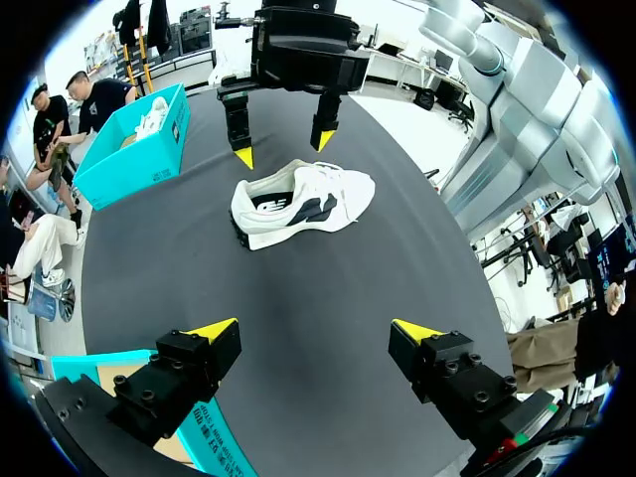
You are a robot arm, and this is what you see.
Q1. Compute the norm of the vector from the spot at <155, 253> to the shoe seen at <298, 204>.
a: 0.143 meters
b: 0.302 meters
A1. b

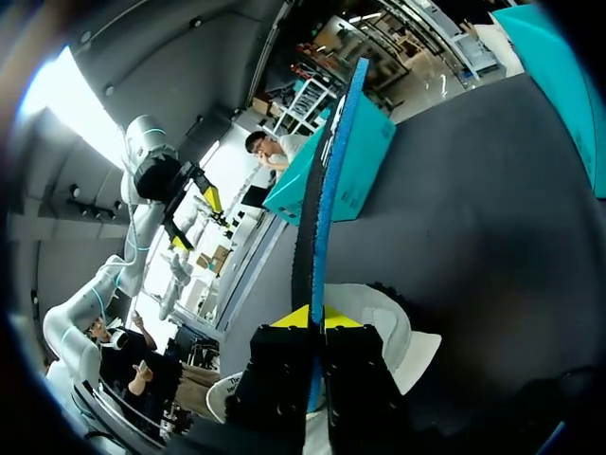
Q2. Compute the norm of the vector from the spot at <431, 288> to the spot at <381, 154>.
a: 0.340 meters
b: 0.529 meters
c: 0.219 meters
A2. a

